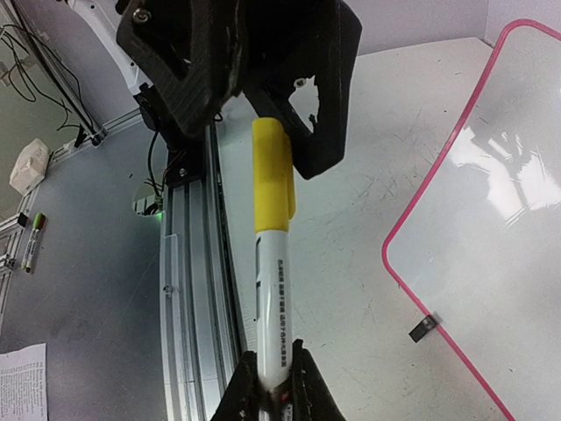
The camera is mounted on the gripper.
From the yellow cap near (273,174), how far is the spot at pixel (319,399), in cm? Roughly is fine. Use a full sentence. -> The segment joining the yellow cap near (273,174) and the spot at pixel (319,399) has a length of 7 centimetres.
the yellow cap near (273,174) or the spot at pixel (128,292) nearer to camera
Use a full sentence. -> Of the yellow cap near (273,174) and the spot at pixel (128,292), the one in front from the camera's view is the yellow cap near (273,174).
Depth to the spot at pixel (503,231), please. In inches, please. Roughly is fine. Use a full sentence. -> The spot at pixel (503,231) has a depth from the camera of 8 inches.
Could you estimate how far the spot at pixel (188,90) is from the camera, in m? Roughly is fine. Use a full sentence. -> From where the picture was taken, the spot at pixel (188,90) is about 0.07 metres away.
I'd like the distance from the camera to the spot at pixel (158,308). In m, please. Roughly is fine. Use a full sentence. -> The spot at pixel (158,308) sits 0.36 metres from the camera.
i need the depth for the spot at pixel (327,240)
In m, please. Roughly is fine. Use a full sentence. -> The distance between the lens and the spot at pixel (327,240) is 0.37 metres.
